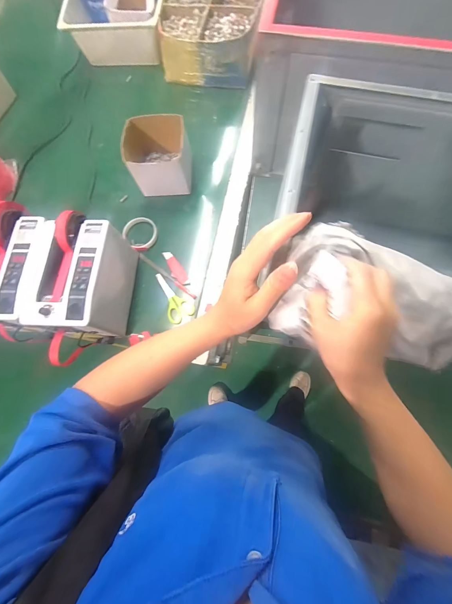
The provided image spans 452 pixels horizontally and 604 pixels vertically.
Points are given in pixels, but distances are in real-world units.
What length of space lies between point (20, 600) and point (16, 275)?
47.9cm

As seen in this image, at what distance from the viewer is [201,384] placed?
1229 mm

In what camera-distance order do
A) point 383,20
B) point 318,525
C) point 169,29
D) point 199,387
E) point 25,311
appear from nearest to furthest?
point 318,525 < point 25,311 < point 383,20 < point 169,29 < point 199,387

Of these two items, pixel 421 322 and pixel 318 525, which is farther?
pixel 421 322

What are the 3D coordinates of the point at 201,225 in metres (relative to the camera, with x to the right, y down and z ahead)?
(-0.060, -0.196, 0.649)

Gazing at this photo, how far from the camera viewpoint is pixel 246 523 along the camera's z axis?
0.688 ft

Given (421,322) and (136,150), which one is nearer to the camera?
(421,322)

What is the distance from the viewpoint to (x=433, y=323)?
27.1 centimetres

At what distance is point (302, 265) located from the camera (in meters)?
0.256

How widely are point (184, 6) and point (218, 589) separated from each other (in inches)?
44.86

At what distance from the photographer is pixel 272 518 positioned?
0.708 ft

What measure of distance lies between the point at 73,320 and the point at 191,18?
2.889 feet

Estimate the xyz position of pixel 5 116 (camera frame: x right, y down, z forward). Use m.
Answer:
(-0.680, -0.578, 0.796)

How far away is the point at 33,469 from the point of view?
0.728 ft

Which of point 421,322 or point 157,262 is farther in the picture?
point 157,262

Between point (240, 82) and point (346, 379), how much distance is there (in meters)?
0.884

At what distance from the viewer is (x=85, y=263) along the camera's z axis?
483 millimetres

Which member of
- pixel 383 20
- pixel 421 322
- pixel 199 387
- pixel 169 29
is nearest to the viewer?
pixel 421 322

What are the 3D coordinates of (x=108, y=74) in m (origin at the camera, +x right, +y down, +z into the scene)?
(-0.372, -0.727, 0.804)

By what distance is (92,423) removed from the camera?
270 mm

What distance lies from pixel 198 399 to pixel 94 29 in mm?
1337

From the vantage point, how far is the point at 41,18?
2.679 feet

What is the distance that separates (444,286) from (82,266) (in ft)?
1.765
